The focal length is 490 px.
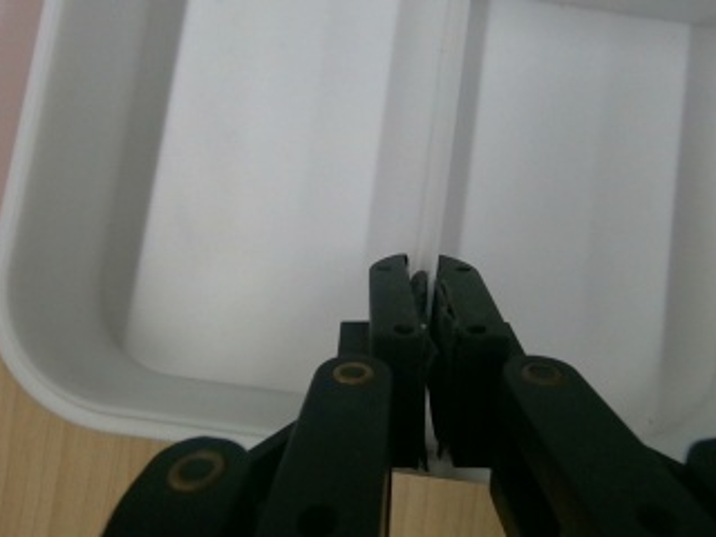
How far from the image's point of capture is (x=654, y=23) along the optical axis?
168 mm

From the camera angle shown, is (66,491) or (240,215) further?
(66,491)

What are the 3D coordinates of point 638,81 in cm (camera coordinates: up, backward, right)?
(6.5, -16.5, 9.8)

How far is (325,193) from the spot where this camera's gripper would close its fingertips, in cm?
6.6

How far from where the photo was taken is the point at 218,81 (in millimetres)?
175

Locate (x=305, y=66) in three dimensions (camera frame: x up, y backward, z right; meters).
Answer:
(0.072, -0.174, -0.019)

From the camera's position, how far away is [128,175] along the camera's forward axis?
0.557 feet

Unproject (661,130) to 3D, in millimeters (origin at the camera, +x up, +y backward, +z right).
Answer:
(47, -163, 104)

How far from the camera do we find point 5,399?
0.973 feet

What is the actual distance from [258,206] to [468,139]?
7.5 cm

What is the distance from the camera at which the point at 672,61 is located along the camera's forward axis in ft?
0.544

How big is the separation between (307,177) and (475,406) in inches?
4.33

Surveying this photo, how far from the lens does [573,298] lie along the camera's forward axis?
0.517ft

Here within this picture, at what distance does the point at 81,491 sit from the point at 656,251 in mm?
324

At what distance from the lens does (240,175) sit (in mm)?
170

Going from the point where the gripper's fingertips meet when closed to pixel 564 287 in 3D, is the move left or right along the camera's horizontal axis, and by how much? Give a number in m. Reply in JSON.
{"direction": "right", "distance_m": 0.056}

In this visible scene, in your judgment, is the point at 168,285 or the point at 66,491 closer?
the point at 168,285

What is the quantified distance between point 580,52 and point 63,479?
0.345 meters

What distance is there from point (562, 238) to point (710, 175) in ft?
0.185

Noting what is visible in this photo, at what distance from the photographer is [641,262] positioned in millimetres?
159

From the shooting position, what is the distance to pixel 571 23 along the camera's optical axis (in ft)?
0.550

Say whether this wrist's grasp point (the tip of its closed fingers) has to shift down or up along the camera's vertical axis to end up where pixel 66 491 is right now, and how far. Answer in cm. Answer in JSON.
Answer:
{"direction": "down", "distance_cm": 12.5}

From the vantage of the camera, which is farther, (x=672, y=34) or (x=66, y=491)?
(x=66, y=491)

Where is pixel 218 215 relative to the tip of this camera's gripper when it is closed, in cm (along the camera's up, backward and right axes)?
(2.6, -5.5, -6.0)

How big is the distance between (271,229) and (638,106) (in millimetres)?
133
